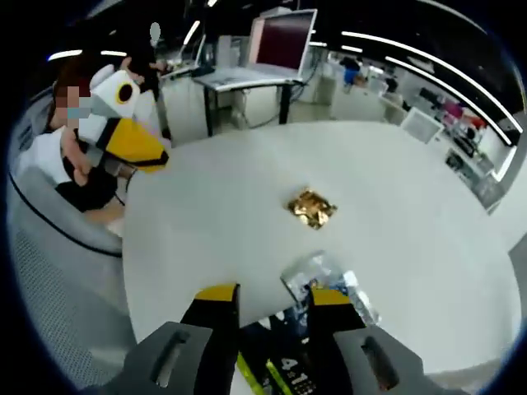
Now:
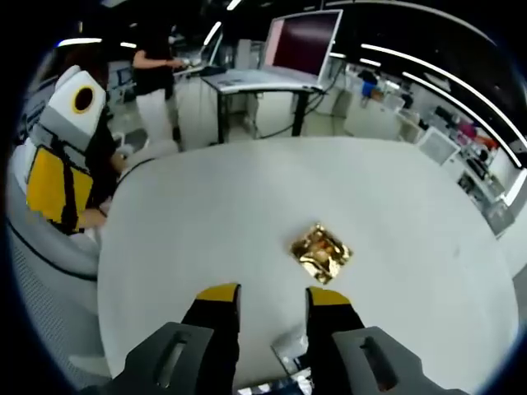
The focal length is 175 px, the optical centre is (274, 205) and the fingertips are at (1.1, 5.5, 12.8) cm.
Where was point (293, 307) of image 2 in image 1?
[294, 247]
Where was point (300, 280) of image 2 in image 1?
[296, 228]
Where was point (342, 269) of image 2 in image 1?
[329, 219]
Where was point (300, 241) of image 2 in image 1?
[294, 200]
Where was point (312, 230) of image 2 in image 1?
[303, 192]
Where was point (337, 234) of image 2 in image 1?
[323, 195]
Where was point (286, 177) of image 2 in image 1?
[278, 156]
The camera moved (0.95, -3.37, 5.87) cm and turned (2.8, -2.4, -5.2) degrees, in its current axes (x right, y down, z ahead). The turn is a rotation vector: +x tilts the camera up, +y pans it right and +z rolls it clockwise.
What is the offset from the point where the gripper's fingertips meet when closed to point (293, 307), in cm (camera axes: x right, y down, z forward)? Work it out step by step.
Match in image 1: (294, 247)
Lens distortion: too large to triangulate
Depth ≈ 14.7 cm
Right of the camera ≈ 1.8 cm
Down from the camera ≈ 9.7 cm
From the fingertips = (right, down, depth) - fingertips = (1.8, 9.7, 14.7) - (1.1, 5.5, 12.8) = (0.7, 4.2, 1.9) cm
If I closed now, would that point be between the fingertips? no
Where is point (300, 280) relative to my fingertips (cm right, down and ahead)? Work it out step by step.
Match in image 1: (296, 228)
Lens distortion: too large to triangulate
Depth ≈ 16.8 cm
Right of the camera ≈ 2.6 cm
Down from the camera ≈ 7.7 cm
From the fingertips = (right, down, depth) - fingertips = (2.6, 7.7, 16.8) - (1.1, 5.5, 12.8) = (1.5, 2.2, 4.0) cm
If I closed now, would that point be between the fingertips? no
